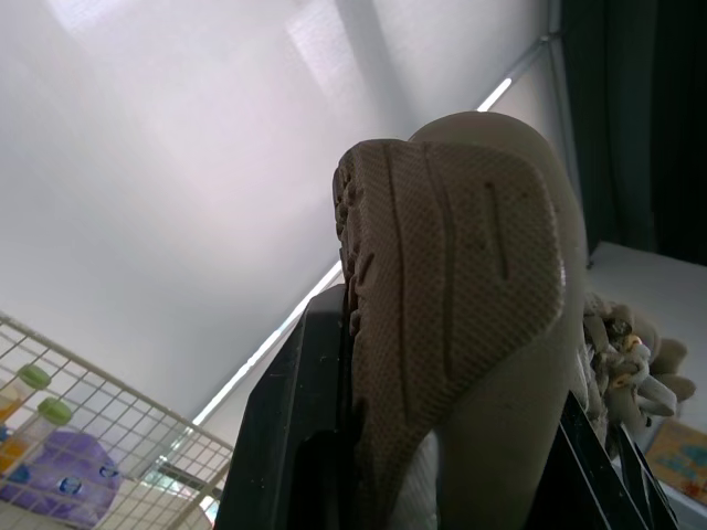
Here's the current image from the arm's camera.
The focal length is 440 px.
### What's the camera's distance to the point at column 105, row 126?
697mm

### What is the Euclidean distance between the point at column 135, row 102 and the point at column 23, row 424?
510mm

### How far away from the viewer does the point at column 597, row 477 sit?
60mm

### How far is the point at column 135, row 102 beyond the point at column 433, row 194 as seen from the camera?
649mm

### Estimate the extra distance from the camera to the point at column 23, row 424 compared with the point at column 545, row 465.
360mm

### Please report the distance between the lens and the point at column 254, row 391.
66mm

